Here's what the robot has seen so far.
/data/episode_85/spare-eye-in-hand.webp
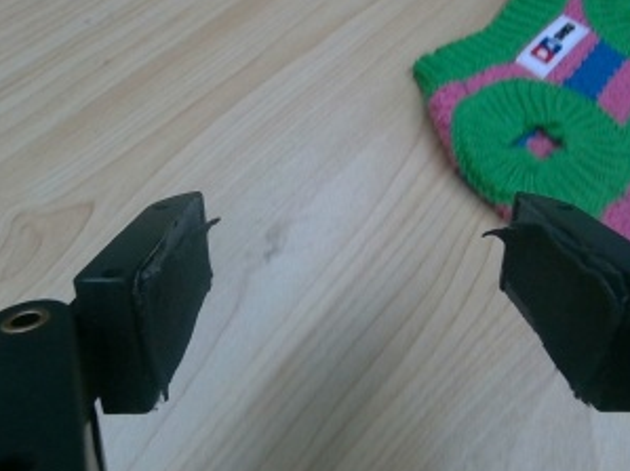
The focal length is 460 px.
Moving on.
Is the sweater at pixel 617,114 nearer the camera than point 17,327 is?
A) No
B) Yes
A
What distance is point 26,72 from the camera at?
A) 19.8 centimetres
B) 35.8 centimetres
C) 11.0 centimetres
A
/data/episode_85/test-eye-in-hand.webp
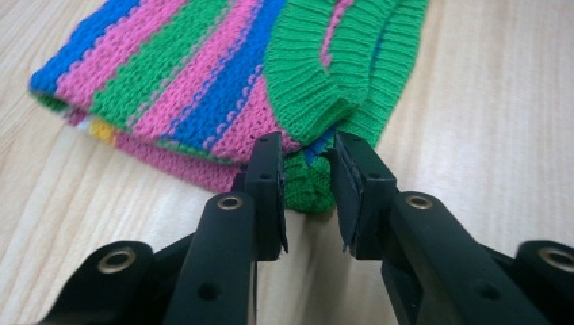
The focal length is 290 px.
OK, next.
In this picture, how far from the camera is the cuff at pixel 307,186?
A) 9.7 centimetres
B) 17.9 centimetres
A
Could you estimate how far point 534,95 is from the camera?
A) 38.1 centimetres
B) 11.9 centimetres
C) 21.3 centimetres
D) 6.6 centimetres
B
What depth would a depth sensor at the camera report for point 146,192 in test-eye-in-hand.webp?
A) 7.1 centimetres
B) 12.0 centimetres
B
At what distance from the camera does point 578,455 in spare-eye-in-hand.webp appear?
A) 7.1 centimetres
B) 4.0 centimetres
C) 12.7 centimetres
C
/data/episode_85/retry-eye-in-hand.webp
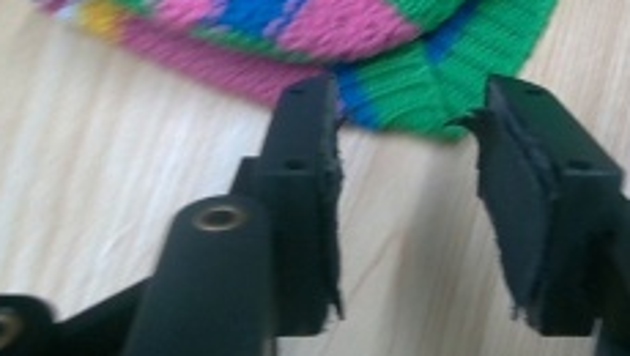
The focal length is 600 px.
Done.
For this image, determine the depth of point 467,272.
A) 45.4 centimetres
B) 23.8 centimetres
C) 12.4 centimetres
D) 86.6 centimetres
C
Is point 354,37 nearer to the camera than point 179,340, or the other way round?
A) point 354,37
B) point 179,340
B
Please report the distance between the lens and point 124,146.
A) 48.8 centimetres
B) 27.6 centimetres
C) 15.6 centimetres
C
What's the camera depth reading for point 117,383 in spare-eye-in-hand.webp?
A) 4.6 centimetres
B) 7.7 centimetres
B
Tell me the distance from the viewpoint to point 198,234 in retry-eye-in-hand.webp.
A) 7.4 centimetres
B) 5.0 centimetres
A
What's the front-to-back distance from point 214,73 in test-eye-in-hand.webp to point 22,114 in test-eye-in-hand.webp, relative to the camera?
2.1 centimetres
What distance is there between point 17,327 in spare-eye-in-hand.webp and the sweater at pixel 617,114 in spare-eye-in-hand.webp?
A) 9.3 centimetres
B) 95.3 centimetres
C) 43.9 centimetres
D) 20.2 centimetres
D
